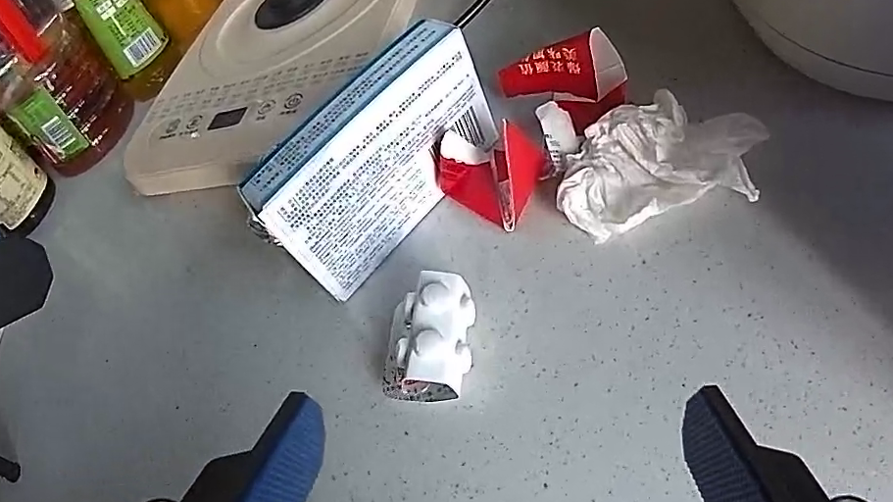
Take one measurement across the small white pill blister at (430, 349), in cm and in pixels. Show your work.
True size ≈ 4.8 cm
Edge pixels: (422, 403), (443, 271)
Apparent size = √((443 - 422)² + (403 - 271)²) = 134 px
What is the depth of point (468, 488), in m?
0.18
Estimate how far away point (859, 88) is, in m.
0.22
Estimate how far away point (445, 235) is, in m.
0.25
